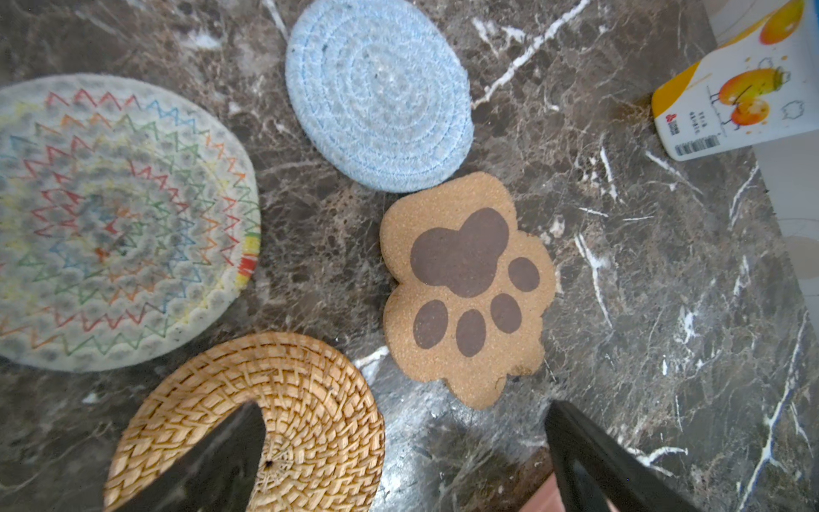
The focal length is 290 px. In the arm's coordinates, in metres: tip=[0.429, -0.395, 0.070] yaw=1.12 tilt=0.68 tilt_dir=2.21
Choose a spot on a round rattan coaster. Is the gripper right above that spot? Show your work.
Round rattan coaster: at (322, 455)
Going straight down, the gripper lands at: (366, 380)
Offset right in the image ≈ -0.020 m
Offset up in the image ≈ -0.030 m
Image right, in the arm's axes = (cos(yaw), sin(yaw)) = (cos(1.12), sin(1.12)) = (0.436, 0.900)
Image up, in the arm's axes = (-sin(yaw), cos(yaw)) = (-0.900, 0.436)
Move = offset right × image right + offset up × image up = -0.020 × (0.436, 0.900) + (-0.030) × (-0.900, 0.436) = (0.018, -0.031) m
New position = tip + move = (0.429, -0.395) + (0.018, -0.031) = (0.447, -0.426) m
Length of the move = √(0.018² + (-0.031)²) = 0.036 m
Lined up (within 0.02 m)? 0.036 ≥ 0.02, so no
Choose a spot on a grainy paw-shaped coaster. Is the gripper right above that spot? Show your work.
Grainy paw-shaped coaster: at (473, 271)
Going straight down, the gripper lands at: (366, 380)
Offset right in the image ≈ 0.062 m
Offset up in the image ≈ 0.051 m
Image right, in the arm's axes = (cos(yaw), sin(yaw)) = (cos(1.12), sin(1.12)) = (0.436, 0.900)
Image up, in the arm's axes = (-sin(yaw), cos(yaw)) = (-0.900, 0.436)
Move = offset right × image right + offset up × image up = 0.062 × (0.436, 0.900) + 0.051 × (-0.900, 0.436) = (-0.019, 0.078) m
New position = tip + move = (0.429, -0.395) + (-0.019, 0.078) = (0.410, -0.317) m
Length of the move = √((-0.019)² + 0.078²) = 0.080 m
Lined up (within 0.02 m)? 0.080 ≥ 0.02, so no
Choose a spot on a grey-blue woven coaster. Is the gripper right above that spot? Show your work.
Grey-blue woven coaster: at (376, 75)
Going straight down, the gripper lands at: (366, 380)
Offset right in the image ≈ 0.001 m
Offset up in the image ≈ 0.148 m
Image right, in the arm's axes = (cos(yaw), sin(yaw)) = (cos(1.12), sin(1.12)) = (0.436, 0.900)
Image up, in the arm's axes = (-sin(yaw), cos(yaw)) = (-0.900, 0.436)
Move = offset right × image right + offset up × image up = 0.001 × (0.436, 0.900) + 0.148 × (-0.900, 0.436) = (-0.133, 0.065) m
New position = tip + move = (0.429, -0.395) + (-0.133, 0.065) = (0.296, -0.330) m
Length of the move = √((-0.133)² + 0.065²) = 0.148 m
Lined up (within 0.02 m)? 0.148 ≥ 0.02, so no
